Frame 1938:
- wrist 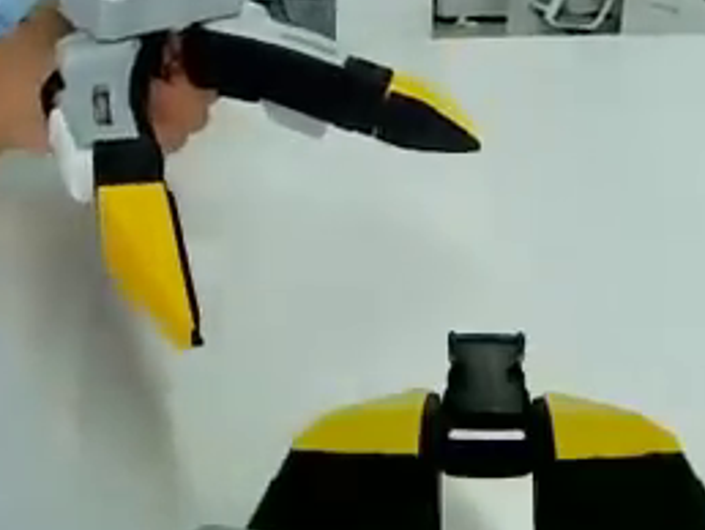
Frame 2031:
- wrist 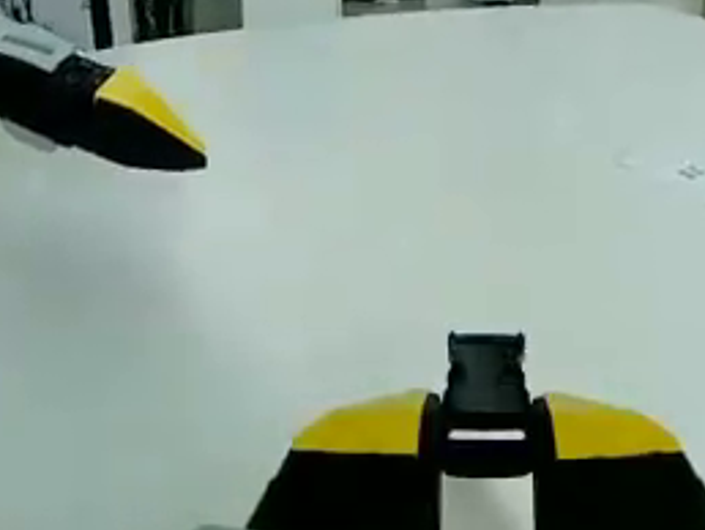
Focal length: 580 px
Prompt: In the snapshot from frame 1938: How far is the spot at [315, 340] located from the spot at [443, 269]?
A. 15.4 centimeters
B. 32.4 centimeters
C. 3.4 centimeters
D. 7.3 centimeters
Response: D

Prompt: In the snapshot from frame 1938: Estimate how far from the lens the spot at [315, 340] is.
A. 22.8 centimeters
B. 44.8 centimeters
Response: A

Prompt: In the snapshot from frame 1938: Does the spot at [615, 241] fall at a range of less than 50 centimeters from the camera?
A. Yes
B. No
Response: A

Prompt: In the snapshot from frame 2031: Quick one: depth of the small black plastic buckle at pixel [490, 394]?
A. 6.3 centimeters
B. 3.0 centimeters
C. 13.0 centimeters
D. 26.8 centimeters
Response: C

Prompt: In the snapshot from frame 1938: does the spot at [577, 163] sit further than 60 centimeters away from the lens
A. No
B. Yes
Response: A

